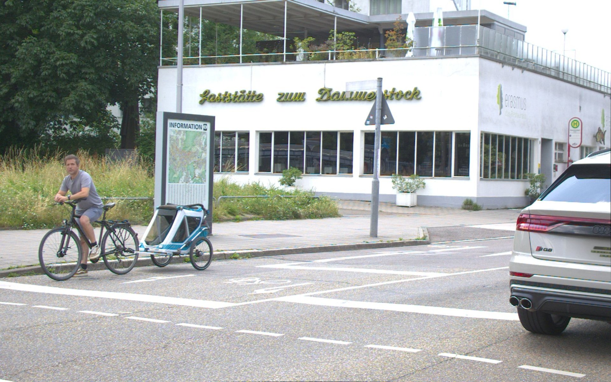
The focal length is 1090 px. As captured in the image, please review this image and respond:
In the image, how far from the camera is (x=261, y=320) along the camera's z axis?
10771 mm

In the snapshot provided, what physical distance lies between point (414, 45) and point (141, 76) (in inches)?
432

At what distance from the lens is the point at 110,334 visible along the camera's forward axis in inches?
387

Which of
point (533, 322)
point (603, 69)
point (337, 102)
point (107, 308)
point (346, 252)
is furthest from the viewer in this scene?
point (603, 69)

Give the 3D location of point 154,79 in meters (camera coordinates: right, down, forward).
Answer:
(-5.82, -4.20, 42.68)

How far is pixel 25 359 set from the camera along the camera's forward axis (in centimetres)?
857

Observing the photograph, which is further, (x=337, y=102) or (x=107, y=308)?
(x=337, y=102)

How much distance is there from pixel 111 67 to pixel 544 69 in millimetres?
16178

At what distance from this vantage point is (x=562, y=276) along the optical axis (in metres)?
8.31

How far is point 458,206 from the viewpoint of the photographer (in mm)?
35549

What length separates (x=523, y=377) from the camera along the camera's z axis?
8.06 meters

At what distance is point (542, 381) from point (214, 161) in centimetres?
1408

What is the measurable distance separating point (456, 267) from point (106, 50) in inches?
1082

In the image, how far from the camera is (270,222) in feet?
84.7

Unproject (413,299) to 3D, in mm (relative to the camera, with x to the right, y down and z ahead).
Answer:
(1259, 1275, 12472)

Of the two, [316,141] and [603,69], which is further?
[603,69]

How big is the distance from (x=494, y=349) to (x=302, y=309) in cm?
294

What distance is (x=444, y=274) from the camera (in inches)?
609

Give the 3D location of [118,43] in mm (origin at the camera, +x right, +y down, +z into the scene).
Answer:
(-7183, -5544, 42260)

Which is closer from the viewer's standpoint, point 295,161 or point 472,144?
point 295,161

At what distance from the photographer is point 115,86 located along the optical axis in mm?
41576

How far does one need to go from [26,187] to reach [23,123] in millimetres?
23617

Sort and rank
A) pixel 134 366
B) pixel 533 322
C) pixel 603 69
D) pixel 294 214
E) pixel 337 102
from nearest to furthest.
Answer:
pixel 134 366, pixel 533 322, pixel 294 214, pixel 337 102, pixel 603 69
